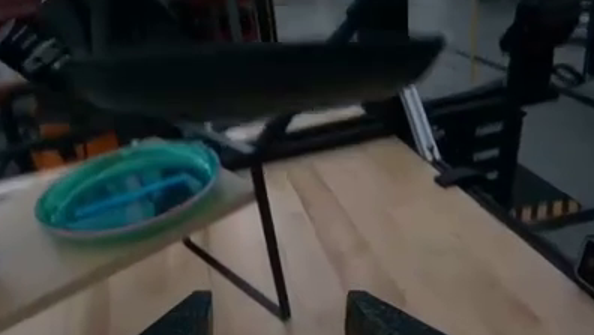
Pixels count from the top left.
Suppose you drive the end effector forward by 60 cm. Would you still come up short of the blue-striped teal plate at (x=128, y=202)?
No
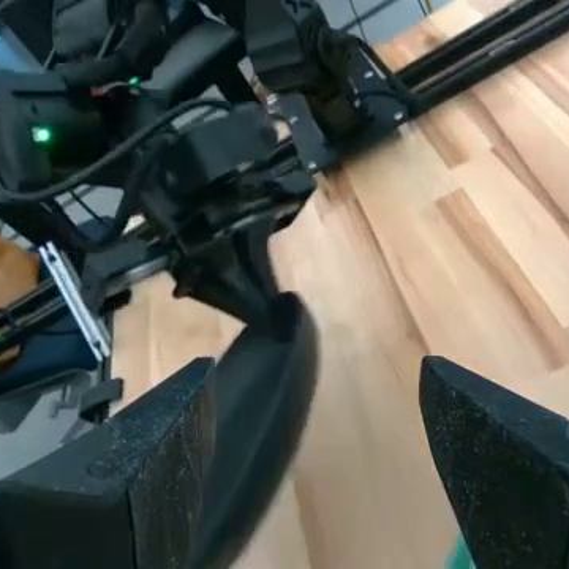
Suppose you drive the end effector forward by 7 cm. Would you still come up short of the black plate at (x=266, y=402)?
Yes
